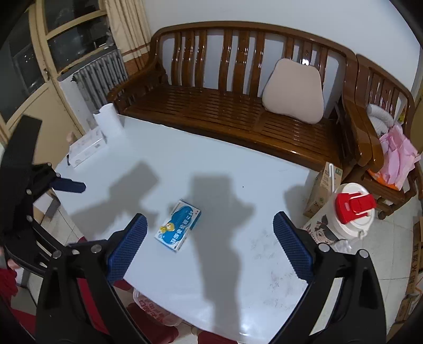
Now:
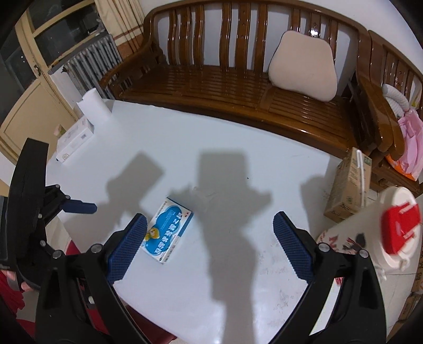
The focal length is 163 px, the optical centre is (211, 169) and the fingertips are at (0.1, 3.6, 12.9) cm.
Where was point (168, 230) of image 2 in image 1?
[181, 224]
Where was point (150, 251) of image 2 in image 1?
[166, 241]
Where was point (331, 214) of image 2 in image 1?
[309, 213]
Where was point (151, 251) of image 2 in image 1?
[167, 241]
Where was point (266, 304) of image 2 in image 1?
[260, 284]
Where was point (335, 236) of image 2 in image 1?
[309, 225]
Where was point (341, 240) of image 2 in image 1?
[313, 225]
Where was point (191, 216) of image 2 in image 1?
[199, 214]
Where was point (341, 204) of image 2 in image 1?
[314, 203]
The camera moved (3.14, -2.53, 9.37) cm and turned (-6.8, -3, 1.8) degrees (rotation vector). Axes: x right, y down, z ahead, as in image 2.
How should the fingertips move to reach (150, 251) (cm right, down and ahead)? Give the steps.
In image 1: (166, 241)
Lens distortion: too large to triangulate
Depth: about 24.9 cm
Right of the camera: about -10.9 cm
Down from the camera: about 14.5 cm
Offset = (right, down, depth) - fingertips = (-10.9, 14.5, 24.9) - (0.1, 3.6, 12.9) = (-11.0, 10.9, 12.0) cm
Between the fingers? no
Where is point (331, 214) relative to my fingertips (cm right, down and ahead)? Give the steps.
In image 1: (309, 213)
Lens distortion: too large to triangulate
Depth: about 23.5 cm
Right of the camera: about 22.5 cm
Down from the camera: about 8.3 cm
Offset = (right, down, depth) - fingertips = (22.5, 8.3, 23.5) - (0.1, 3.6, 12.9) = (22.4, 4.7, 10.6) cm
Between the fingers? no
